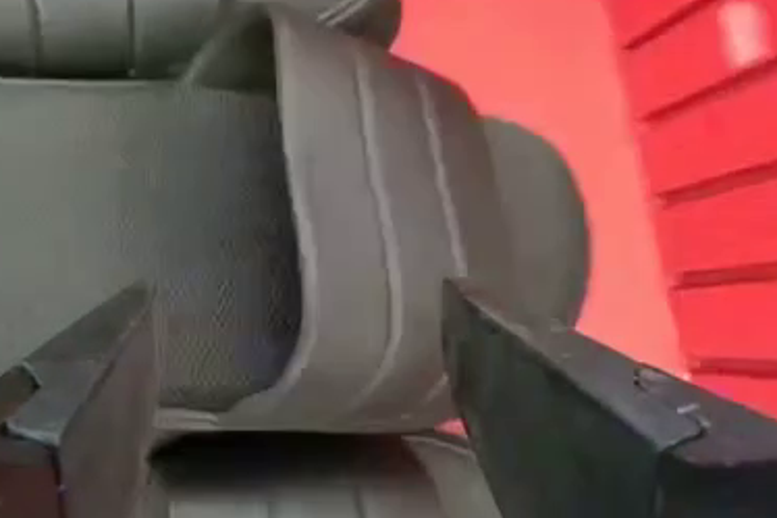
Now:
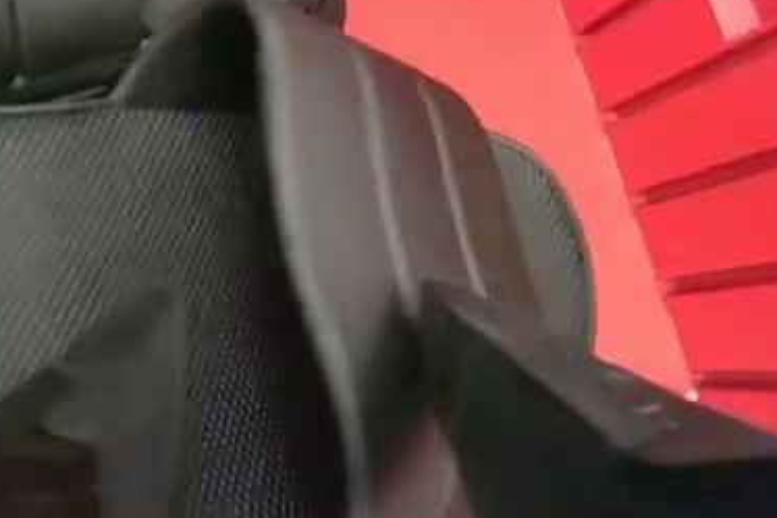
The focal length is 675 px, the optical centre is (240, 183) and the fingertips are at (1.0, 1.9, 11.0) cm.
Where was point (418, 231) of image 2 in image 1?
[408, 211]
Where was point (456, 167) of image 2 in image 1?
[440, 152]
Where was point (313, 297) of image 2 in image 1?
[308, 257]
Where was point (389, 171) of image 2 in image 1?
[382, 158]
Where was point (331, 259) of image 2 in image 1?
[327, 229]
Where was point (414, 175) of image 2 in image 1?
[407, 163]
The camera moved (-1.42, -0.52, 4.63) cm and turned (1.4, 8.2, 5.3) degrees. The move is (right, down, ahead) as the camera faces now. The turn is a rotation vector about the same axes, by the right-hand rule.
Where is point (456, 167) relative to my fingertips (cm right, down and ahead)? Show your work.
Same point in image 1: (440, 152)
Lens distortion: small
Without the rotation = (440, 152) rotated by (-1.4, -8.2, -5.3) degrees = (336, 156)
Disparity in x = 336 - 456 = -120 px
Pixels from centre = 336 - 240 = 96 px
Depth = (focal length * move right - pixels from centre * move ahead) / disparity = (675 * (-1.42) - 96 * 4.63) / (-120) = (-958.5 - 444.48) / (-120) = -1402.98 / (-120) = 11.7 cm
Right of the camera = (x - centre x) * depth / focal length = (456 - 240) * 11.7 / 675 = 3.7 cm
Down from the camera = (y - centre y) * depth / focal length = (167 - 183) * 11.7 / 675 = -0.3 cm
Offset = (right, down, depth) - fingertips = (3.7, -0.3, 11.7) - (1.0, 1.9, 11.0) = (2.7, -2.2, 0.7) cm
Is that point where the fingertips would close? maybe
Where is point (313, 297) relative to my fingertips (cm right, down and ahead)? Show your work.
Same point in image 1: (308, 257)
Lens distortion: small
Without the rotation = (308, 257) rotated by (-1.4, -8.2, -5.3) degrees = (219, 271)
Disparity in x = 219 - 313 = -94 px
Pixels from centre = 219 - 240 = -21 px
Depth = (focal length * move right - pixels from centre * move ahead) / disparity = (675 * (-1.42) - (-21) * 4.63) / (-94) = (-958.5 - (-97.23)) / (-94) = -861.27 / (-94) = 9.2 cm
Right of the camera = (x - centre x) * depth / focal length = (313 - 240) * 9.2 / 675 = 1.0 cm
Down from the camera = (y - centre y) * depth / focal length = (297 - 183) * 9.2 / 675 = 1.6 cm
Offset = (right, down, depth) - fingertips = (1.0, 1.6, 9.2) - (1.0, 1.9, 11.0) = (0.0, -0.3, -1.8) cm
Is that point where the fingertips would close? yes
